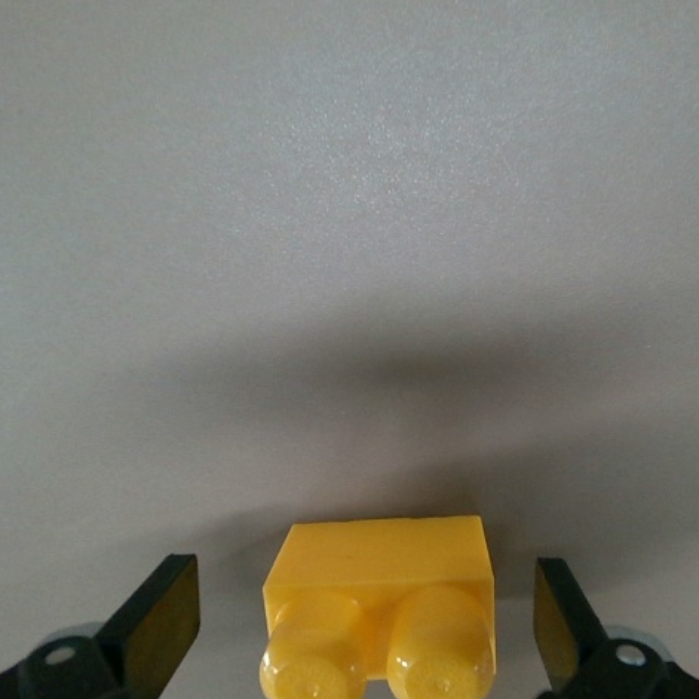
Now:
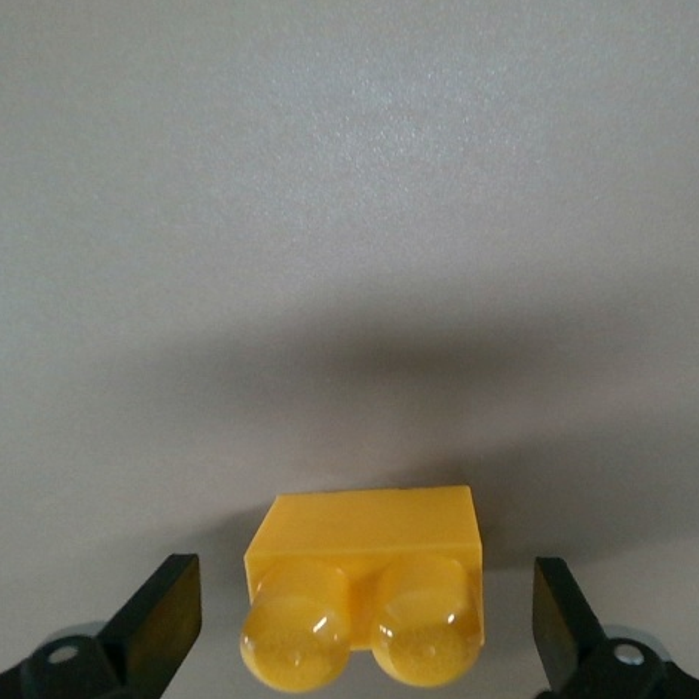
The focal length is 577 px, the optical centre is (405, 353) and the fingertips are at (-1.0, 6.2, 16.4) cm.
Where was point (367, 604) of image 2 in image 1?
[382, 633]
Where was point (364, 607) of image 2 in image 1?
[379, 636]
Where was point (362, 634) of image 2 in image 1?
[378, 663]
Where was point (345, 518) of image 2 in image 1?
[359, 548]
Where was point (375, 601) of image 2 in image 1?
[390, 630]
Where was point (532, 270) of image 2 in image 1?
[536, 284]
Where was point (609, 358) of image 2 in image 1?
[613, 371]
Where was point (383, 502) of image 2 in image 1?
[397, 532]
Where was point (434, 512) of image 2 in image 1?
[446, 544]
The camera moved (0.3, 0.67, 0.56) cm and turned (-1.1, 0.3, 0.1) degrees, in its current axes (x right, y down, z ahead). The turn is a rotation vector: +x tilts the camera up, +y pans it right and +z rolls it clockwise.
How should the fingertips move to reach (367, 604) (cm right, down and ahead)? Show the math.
In image 1: (382, 633)
Lens distortion: small
Corrected for the turn = (382, 633) rotated by (1.1, -0.3, -0.1) degrees = (380, 620)
Shift in y = 620 − 604 = 16 px
Pixels from centre = 620 − 353 = 267 px
Depth = (focal length × move down − pixels from centre × move ahead) / shift = (577 × 0.67 − 267 × 0.56) / 16 = (386.59 − 149.52) / 16 = 237.07 / 16 = 14.8 cm
Right of the camera = (x − centre x) × depth / focal length = (367 − 405) × 14.8 / 577 = -1.0 cm
Down from the camera = (y − centre y) × depth / focal length = (604 − 353) × 14.8 / 577 = 6.4 cm
Offset = (right, down, depth) − fingertips = (-1.0, 6.4, 14.8) − (-1.0, 6.2, 16.4) = (0.0, 0.2, -1.6) cm
Would the fingertips close on that exact spot? yes
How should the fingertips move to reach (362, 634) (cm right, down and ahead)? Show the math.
In image 1: (378, 663)
Lens distortion: small
Corrected for the turn = (378, 663) rotated by (1.1, -0.3, -0.1) degrees = (376, 649)
Shift in y = 649 − 634 = 15 px
Pixels from centre = 649 − 353 = 296 px
Depth = (focal length × move down − pixels from centre × move ahead) / shift = (577 × 0.67 − 296 × 0.56) / 15 = (386.59 − 165.76) / 15 = 220.83 / 15 = 14.7 cm
Right of the camera = (x − centre x) × depth / focal length = (362 − 405) × 14.7 / 577 = -1.1 cm
Down from the camera = (y − centre y) × depth / focal length = (634 − 353) × 14.7 / 577 = 7.2 cm
Offset = (right, down, depth) − fingertips = (-1.1, 7.2, 14.7) − (-1.0, 6.2, 16.4) = (-0.1, 1.0, -1.7) cm
Would the fingertips close on that exact spot? yes
